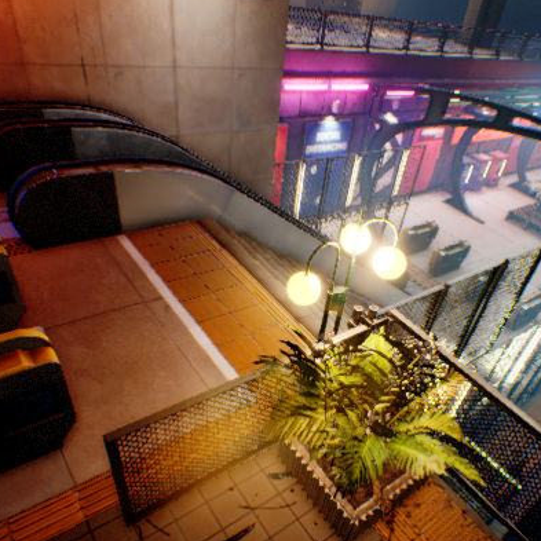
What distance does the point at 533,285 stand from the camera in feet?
62.8

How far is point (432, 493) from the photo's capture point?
3930 mm

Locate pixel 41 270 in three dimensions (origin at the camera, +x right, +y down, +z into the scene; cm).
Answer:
(-304, 5, 643)

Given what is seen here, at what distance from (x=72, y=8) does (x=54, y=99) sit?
1.71 meters

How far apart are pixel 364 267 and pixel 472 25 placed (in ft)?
109

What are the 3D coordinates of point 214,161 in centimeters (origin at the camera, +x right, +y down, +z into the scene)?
(-145, -289, 1281)

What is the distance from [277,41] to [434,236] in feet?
39.9

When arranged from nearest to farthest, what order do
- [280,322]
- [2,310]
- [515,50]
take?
[2,310], [280,322], [515,50]

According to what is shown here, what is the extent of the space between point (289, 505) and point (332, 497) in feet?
1.84

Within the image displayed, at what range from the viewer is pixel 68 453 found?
4.13 m

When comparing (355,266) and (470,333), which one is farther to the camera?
(355,266)

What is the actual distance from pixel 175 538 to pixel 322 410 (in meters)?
1.65

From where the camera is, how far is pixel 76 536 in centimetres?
351

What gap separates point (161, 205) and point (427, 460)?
5.79 m

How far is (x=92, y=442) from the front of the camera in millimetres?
4239

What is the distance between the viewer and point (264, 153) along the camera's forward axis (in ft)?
44.6

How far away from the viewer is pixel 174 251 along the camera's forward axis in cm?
712

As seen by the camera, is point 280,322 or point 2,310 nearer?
point 2,310

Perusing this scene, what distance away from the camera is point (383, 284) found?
1260 centimetres

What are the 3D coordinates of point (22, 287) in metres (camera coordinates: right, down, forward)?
(-3.13, 0.26, 6.10)

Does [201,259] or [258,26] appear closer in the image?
[201,259]

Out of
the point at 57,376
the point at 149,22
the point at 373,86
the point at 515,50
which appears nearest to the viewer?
the point at 57,376

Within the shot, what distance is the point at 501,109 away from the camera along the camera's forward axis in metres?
14.9
